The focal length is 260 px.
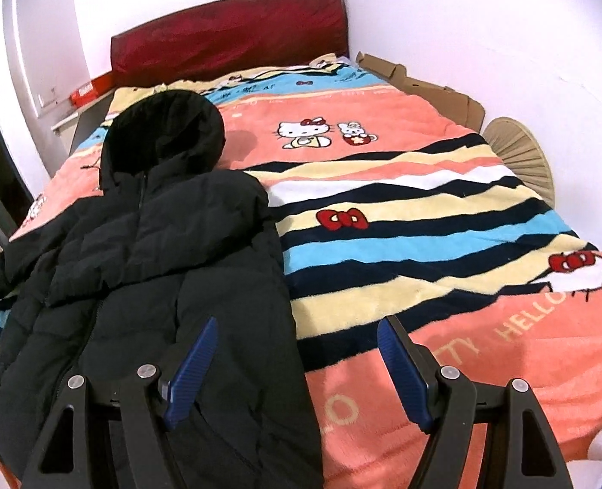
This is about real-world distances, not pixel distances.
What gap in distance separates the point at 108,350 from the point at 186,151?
401 millimetres

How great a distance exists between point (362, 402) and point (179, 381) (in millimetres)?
172

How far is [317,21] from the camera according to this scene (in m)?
1.140

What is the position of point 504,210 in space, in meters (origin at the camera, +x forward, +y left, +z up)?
(0.339, -0.335, 0.058)

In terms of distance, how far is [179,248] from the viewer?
0.961 ft

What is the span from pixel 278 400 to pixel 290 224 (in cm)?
25.5

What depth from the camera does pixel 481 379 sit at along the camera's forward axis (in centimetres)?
17.4

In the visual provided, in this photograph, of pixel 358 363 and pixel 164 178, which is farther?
pixel 164 178

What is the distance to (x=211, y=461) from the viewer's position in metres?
0.120

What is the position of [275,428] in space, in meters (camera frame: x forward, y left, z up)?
(0.151, 0.017, -0.127)

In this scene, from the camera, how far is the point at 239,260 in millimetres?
293

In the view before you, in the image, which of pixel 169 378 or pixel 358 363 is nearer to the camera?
pixel 169 378

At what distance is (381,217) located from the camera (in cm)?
37.3

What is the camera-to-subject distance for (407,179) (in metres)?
0.425

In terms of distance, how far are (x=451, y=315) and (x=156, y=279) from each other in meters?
0.340

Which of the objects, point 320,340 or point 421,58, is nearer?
point 320,340

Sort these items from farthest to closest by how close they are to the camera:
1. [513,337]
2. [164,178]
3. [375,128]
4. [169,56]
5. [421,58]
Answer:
[169,56], [421,58], [375,128], [164,178], [513,337]

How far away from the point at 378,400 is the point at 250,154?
1.803 ft

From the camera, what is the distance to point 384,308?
0.258 m

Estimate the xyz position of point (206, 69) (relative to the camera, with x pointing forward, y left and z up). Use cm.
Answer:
(123.0, 55.2, 103.0)

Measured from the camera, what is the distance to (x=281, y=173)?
484mm

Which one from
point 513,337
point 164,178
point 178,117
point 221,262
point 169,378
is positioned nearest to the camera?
point 169,378

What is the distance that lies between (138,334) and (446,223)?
1.382 ft
